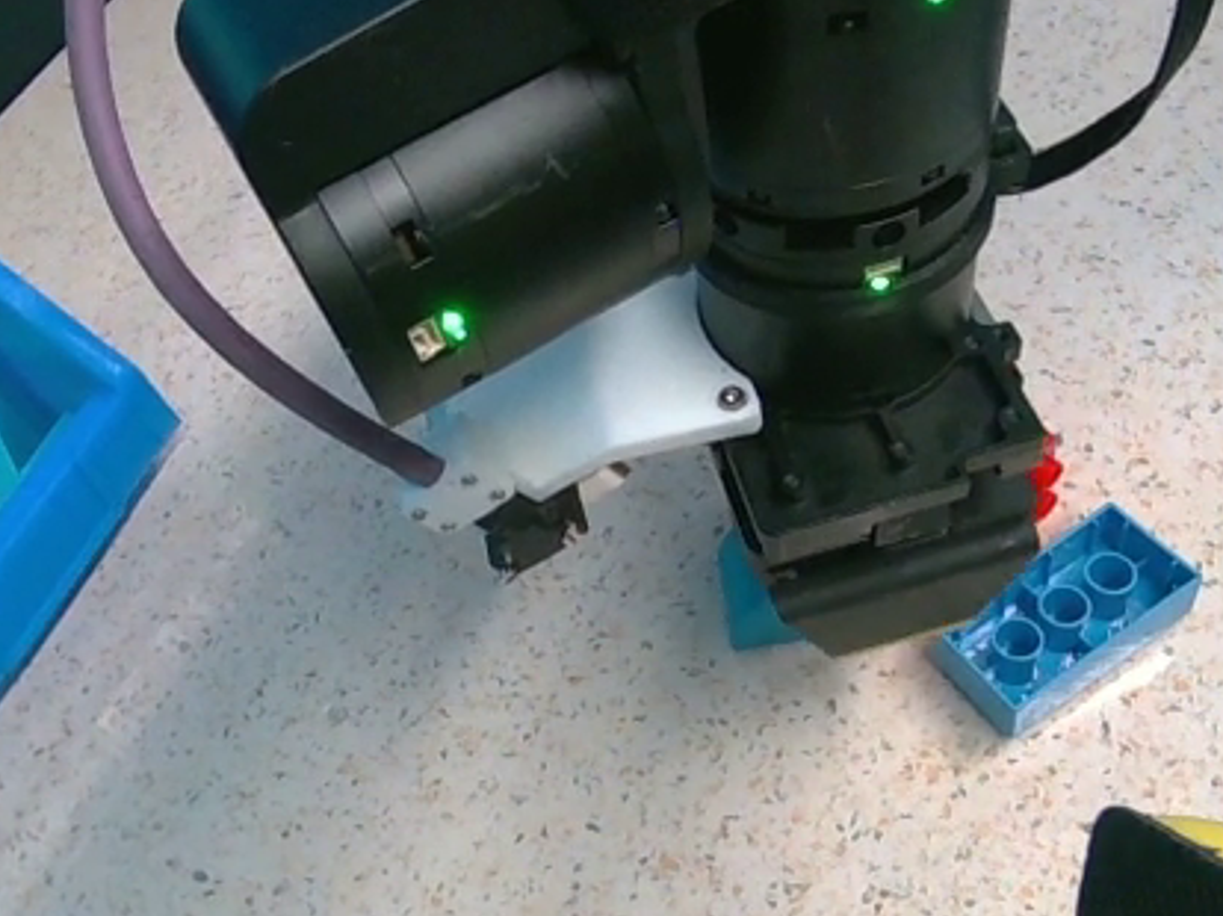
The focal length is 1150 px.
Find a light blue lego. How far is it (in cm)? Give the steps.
Position in the image: (1097, 595)
Endpoints: (972, 703), (1160, 544)
Apparent size = sqrt((1160 - 972)^2 + (703 - 544)^2) = 246 px
Actual size: about 6.7 cm
Distance from the camera = focal length * actual size / apparent size = 1150 * 6.7 / 246 = 31.3 cm
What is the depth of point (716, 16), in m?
0.172
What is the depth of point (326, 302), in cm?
15.5
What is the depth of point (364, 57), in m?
0.144
